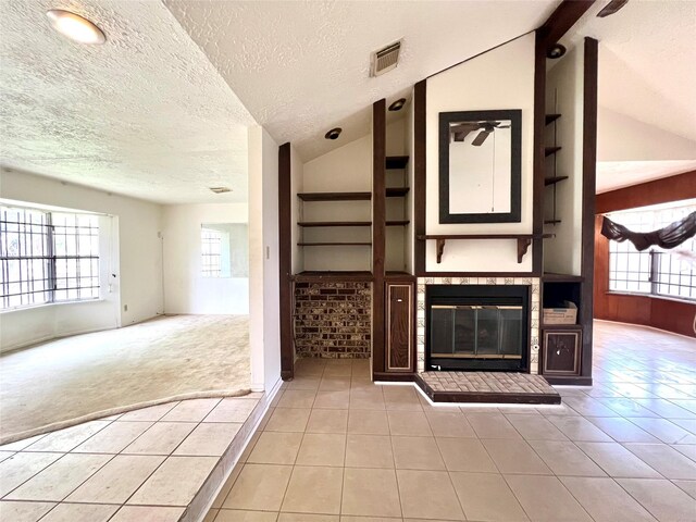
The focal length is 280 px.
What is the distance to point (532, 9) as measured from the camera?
2.30m

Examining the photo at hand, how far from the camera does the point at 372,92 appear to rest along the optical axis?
261 centimetres

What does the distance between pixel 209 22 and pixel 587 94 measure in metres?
3.36

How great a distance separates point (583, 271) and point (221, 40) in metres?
3.51

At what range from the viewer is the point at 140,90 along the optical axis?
5.76 feet

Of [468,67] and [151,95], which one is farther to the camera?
[468,67]

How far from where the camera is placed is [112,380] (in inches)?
108

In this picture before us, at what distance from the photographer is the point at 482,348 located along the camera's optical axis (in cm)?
291

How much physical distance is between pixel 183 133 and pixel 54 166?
2.12m

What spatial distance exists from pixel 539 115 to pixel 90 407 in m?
4.66

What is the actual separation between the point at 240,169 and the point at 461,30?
8.74 ft

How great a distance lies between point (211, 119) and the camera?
7.17ft

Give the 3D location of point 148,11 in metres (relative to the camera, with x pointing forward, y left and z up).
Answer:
(1.19, 0.83, 1.04)

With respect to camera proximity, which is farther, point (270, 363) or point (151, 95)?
point (270, 363)

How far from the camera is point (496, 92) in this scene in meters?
2.75

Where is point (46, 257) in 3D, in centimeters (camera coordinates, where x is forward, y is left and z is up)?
(421, 447, 6)

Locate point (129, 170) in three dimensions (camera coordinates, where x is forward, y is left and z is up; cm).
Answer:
(344, 263, 110)

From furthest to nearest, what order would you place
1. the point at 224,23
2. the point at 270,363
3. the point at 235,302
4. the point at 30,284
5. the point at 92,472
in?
the point at 235,302
the point at 30,284
the point at 270,363
the point at 92,472
the point at 224,23

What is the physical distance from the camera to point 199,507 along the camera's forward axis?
1441 millimetres

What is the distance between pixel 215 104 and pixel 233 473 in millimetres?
2402

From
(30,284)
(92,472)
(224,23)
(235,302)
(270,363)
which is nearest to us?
(224,23)

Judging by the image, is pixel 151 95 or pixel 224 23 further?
pixel 151 95

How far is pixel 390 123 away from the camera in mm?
3523
